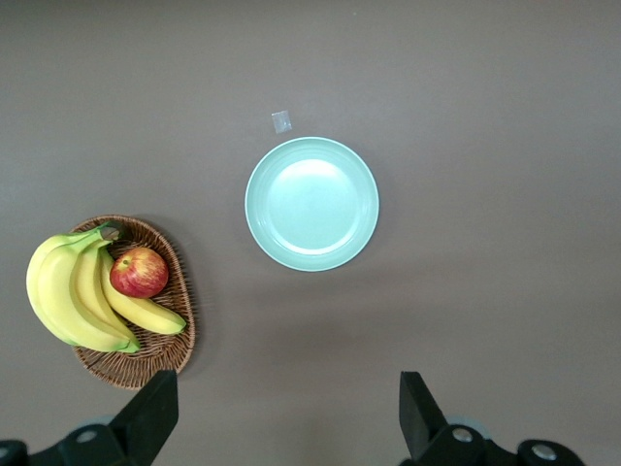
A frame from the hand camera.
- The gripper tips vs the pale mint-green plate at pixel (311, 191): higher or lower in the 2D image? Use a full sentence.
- The gripper tips are lower in the 2D image.
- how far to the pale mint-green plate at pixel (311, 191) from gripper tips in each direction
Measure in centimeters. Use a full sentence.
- Expressed in the hand's own frame, the displacement to the pale mint-green plate at pixel (311, 191) is 0.7 centimetres to the right, 9.5 centimetres up and 41.3 centimetres forward.
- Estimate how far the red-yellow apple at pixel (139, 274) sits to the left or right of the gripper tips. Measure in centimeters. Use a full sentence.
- Compared with the fingertips, the red-yellow apple at pixel (139, 274) sits off to the side by 23.5 centimetres to the left.
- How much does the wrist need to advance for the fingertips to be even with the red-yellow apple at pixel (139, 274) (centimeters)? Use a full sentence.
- The approach-axis offset between the TCP and the red-yellow apple at pixel (139, 274) is 36.0 centimetres.
